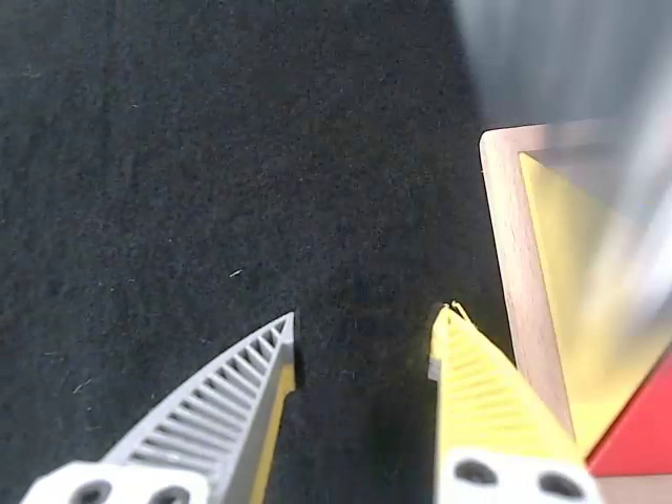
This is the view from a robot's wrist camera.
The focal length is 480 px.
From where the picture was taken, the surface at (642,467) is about 12.9 cm away.
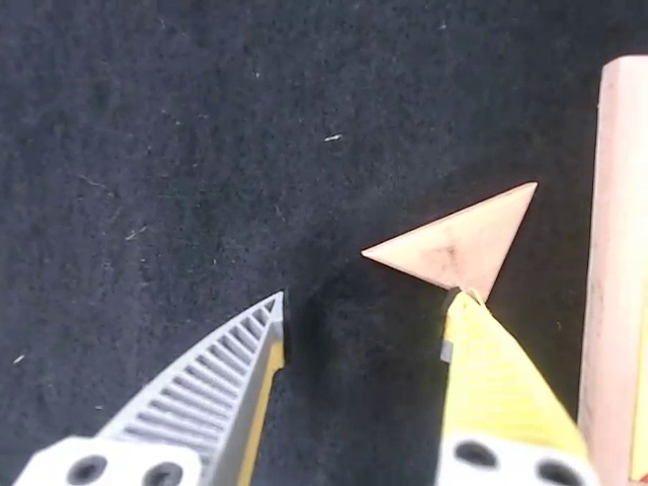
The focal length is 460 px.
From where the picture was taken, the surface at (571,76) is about 12.3 cm away.
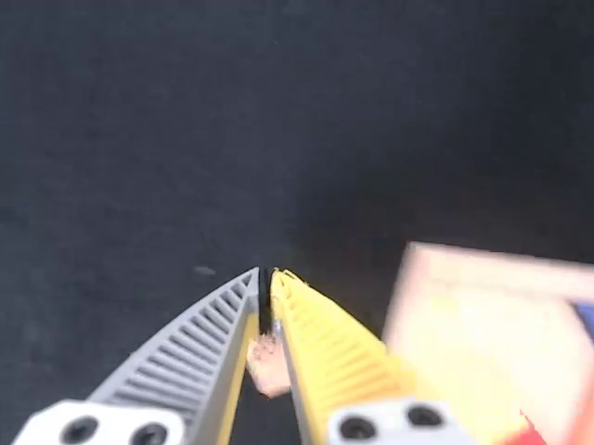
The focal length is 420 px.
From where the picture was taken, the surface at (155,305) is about 14.3 cm away.
